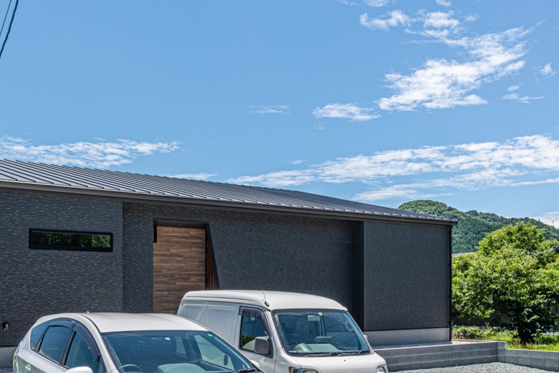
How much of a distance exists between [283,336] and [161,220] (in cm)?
803

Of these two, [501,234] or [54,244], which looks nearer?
[54,244]

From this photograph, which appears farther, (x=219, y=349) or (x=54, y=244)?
(x=54, y=244)

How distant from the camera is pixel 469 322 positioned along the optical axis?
97.1 ft

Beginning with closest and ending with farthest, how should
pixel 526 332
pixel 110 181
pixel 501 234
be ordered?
pixel 110 181 → pixel 526 332 → pixel 501 234

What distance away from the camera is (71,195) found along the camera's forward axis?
13.7 metres

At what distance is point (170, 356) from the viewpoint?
616 centimetres

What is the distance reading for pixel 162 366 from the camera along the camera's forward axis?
597 cm

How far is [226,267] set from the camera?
53.6 feet

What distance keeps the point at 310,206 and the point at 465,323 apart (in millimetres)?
14727

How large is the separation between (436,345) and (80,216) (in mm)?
8814

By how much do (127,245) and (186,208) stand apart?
5.70 feet

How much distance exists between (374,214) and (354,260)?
1.40m

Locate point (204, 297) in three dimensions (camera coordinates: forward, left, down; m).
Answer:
(9.27, 1.02, 1.51)

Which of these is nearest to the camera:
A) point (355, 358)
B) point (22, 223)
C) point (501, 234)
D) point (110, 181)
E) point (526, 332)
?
point (355, 358)

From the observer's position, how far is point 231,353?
21.5ft

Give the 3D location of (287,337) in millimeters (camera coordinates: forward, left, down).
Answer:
(8071, -91, 1783)

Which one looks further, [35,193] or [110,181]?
[110,181]

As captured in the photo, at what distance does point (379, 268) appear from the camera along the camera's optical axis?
19329mm

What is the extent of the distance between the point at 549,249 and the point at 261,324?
19.1m

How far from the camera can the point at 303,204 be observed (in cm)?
1831

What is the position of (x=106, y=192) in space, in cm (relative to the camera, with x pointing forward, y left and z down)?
(1396, 358, 14)

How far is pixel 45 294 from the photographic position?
13.2m
